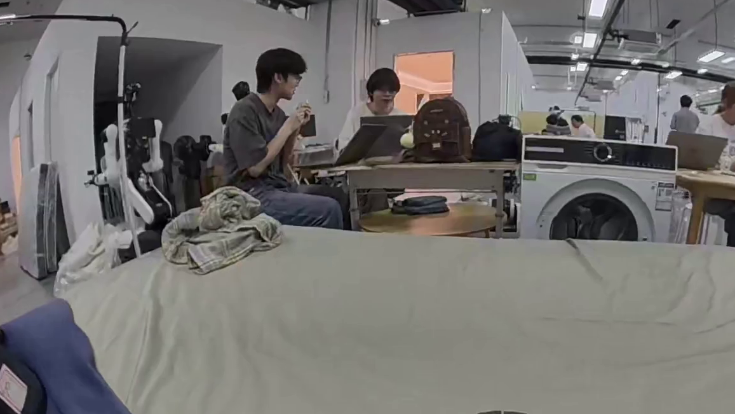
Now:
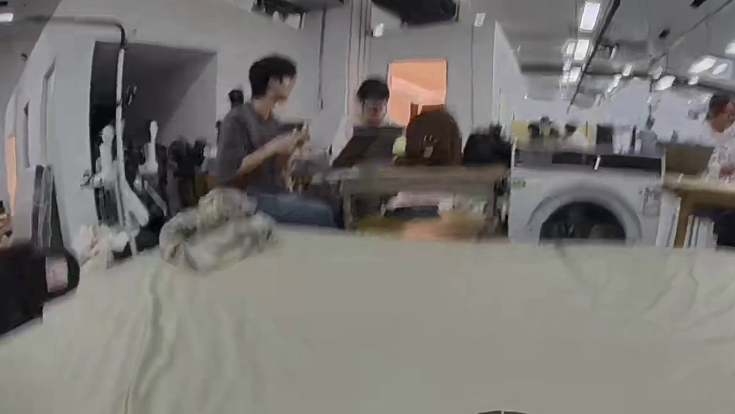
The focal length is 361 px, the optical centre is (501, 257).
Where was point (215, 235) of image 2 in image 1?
[218, 235]
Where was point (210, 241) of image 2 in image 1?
[213, 241]
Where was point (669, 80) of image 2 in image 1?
[678, 71]
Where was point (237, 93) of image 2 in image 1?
[242, 86]
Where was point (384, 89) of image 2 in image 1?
[394, 80]
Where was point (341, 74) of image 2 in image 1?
[347, 66]
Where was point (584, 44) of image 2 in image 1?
[592, 34]
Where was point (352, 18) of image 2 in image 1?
[358, 9]
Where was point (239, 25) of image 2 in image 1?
[244, 18]
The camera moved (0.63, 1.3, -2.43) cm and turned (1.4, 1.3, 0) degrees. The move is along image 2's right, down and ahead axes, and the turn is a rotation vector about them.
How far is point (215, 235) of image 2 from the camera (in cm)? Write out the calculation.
Match in image 1: (218, 235)
Lens distortion: too large to triangulate
Depth ~ 76.4 cm
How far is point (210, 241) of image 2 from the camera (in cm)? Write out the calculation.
Match in image 1: (213, 241)
Lens distortion: too large to triangulate
Depth ~ 72.2 cm
